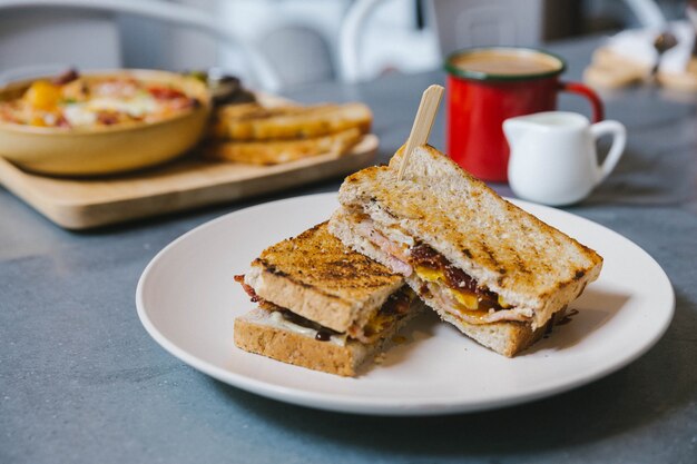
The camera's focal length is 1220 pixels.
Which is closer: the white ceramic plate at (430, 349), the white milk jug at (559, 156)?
The white ceramic plate
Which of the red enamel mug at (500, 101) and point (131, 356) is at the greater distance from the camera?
The red enamel mug at (500, 101)
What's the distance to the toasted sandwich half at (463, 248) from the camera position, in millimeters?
601 mm
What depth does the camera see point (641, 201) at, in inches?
31.7 in
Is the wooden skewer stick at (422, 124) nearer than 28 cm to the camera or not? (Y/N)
N
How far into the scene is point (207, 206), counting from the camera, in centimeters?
80.3 cm
